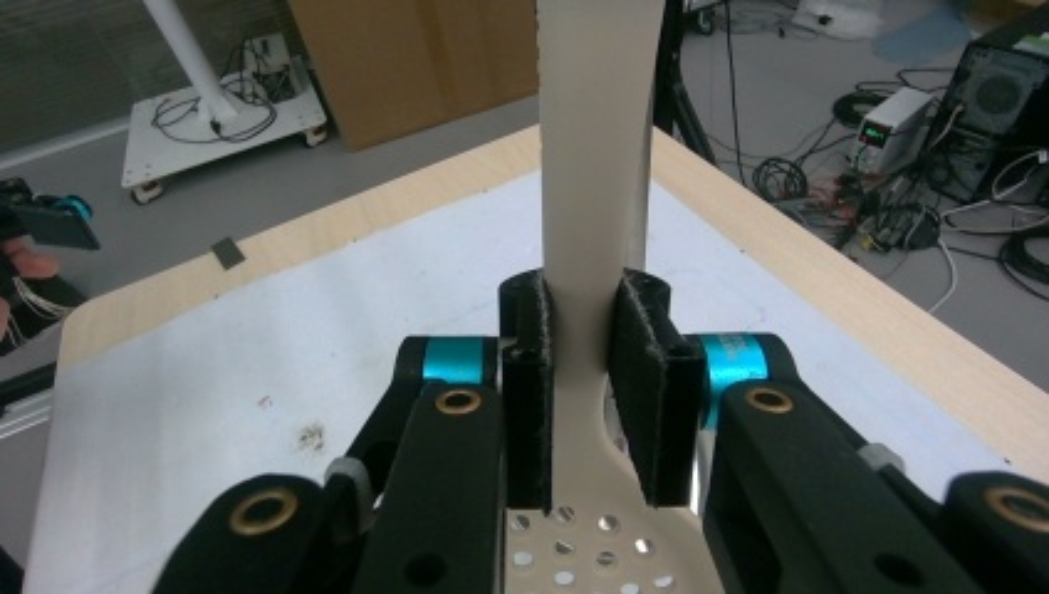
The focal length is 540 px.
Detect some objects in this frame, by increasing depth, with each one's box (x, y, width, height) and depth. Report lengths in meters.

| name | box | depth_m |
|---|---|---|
| black computer tower | [925, 5, 124, 198] | 1.218 |
| white power supply box | [851, 87, 82, 86] | 1.364 |
| brown cardboard box | [292, 0, 245, 148] | 1.704 |
| white wheeled base | [121, 59, 206, 144] | 1.788 |

